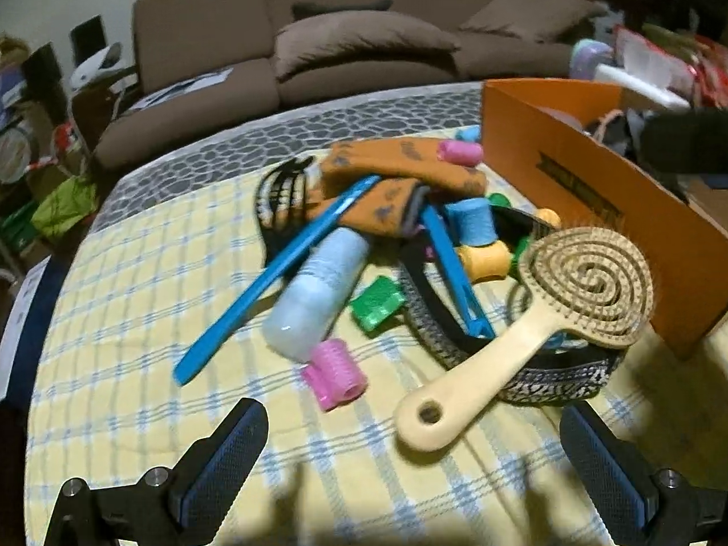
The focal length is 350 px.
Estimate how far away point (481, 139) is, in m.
0.34
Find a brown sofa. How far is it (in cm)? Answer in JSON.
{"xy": [331, 48], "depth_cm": 74.8}
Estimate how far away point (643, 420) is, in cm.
16.5
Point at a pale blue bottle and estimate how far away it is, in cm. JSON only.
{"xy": [324, 292], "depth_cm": 19.9}
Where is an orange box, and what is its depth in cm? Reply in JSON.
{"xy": [604, 201], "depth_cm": 21.7}
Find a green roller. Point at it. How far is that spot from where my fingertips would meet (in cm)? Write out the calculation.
Where the fingertips would meet: pixel (412, 393), depth ≈ 13.1 cm
Green roller: pixel (377, 304), depth ≈ 20.0 cm
Ahead = object depth − fingertip depth = 20.0 − 13.1 = 6.9 cm
Right of the fingertips ≈ -2.0 cm
Down from the fingertips ≈ -3.3 cm
Total distance = √(ahead² + right² + down²) = √(6.9² + (-2.0)² + (-3.3)²) = 7.9 cm
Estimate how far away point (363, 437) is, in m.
0.17
